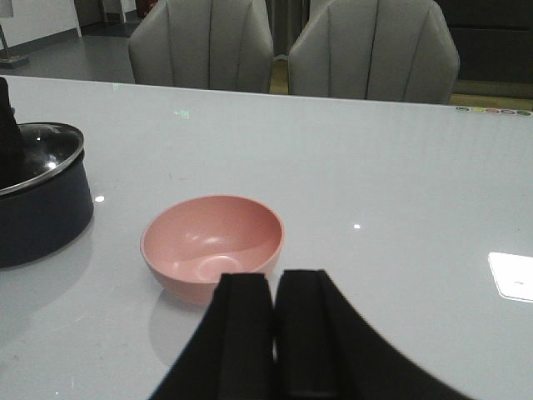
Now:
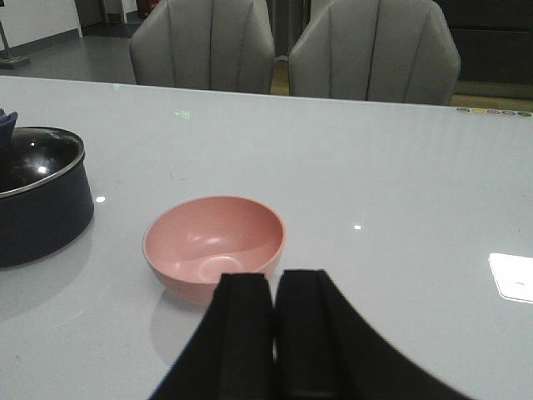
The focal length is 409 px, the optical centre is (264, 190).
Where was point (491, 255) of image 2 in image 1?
[491, 254]
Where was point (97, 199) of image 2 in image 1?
[96, 199]
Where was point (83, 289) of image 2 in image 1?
[82, 289]
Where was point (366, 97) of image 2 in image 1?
[366, 96]
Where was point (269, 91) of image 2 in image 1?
[268, 90]
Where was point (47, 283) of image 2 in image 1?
[46, 283]
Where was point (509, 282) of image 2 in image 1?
[508, 281]
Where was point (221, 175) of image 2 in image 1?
[221, 174]
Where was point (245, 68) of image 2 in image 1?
[244, 68]
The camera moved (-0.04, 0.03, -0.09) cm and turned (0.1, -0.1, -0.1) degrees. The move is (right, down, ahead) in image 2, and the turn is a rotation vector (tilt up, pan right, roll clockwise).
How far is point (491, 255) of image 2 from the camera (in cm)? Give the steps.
In image 1: (491, 254)
Lens distortion: small
Corrected for the turn = (491, 254) rotated by (-0.1, 0.1, 0.1) degrees = (492, 255)
Shift in x = 492 − 491 = 1 px, too small to triangulate
Estimated depth ≈ 45.0 cm
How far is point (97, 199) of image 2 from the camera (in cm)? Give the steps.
In image 1: (96, 199)
Lens distortion: small
Corrected for the turn = (96, 199) rotated by (-0.1, 0.1, 0.1) degrees = (97, 199)
Shift in x = 97 − 97 = 0 px, too small to triangulate
Estimated depth ≈ 54.7 cm
